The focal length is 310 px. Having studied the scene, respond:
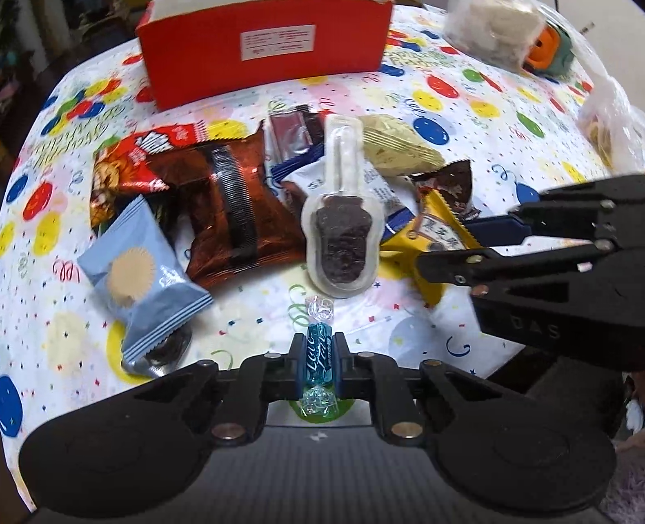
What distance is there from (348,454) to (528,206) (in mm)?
157

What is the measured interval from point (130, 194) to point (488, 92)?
18.40 inches

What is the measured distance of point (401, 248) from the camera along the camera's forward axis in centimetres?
18.7

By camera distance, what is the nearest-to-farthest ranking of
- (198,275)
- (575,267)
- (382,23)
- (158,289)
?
1. (575,267)
2. (158,289)
3. (198,275)
4. (382,23)

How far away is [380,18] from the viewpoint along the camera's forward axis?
0.881ft

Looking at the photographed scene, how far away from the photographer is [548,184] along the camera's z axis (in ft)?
0.885

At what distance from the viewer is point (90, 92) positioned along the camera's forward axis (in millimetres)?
312

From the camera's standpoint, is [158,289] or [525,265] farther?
[158,289]

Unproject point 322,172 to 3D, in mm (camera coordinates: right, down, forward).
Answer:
(0, -57, 190)

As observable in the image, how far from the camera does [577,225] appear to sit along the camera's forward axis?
118 millimetres

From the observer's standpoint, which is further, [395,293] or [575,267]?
[395,293]

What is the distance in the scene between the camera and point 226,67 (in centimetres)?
26.6

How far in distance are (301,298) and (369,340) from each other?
0.158ft

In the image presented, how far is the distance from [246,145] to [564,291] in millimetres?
178

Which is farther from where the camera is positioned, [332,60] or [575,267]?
[332,60]

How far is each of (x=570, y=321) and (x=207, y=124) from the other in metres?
0.311

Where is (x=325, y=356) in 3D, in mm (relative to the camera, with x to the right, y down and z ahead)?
(1, 42, 132)

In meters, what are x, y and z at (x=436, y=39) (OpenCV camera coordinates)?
(0.229, -0.445, 0.460)

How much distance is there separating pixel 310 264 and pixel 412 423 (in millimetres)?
130

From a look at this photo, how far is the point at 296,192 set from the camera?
187mm

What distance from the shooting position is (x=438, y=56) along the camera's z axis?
0.408 m

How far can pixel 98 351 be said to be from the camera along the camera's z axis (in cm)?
15.3

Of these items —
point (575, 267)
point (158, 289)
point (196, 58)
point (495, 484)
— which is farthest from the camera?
point (196, 58)
